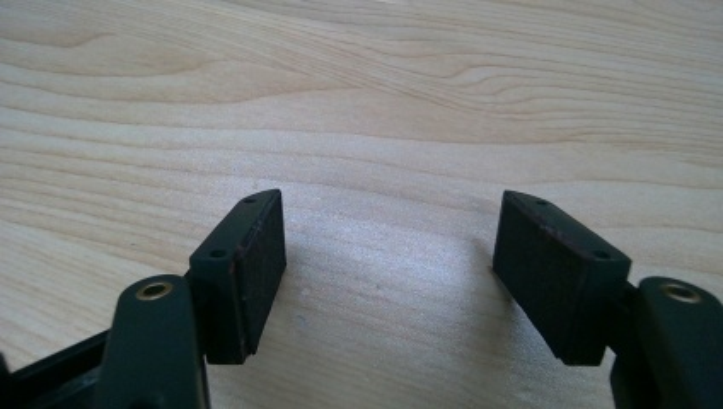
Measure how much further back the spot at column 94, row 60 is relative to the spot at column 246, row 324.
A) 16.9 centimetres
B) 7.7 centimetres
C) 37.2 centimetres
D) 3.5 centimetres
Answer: B
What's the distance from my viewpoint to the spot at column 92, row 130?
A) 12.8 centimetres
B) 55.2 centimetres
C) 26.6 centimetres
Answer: A
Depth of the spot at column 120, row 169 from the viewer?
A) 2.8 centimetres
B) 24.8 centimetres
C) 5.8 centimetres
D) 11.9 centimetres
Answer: D
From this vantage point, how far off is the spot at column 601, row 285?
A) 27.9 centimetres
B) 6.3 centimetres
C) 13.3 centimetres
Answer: B
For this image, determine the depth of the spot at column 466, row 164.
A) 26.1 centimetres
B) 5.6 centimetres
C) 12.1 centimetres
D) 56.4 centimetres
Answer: C
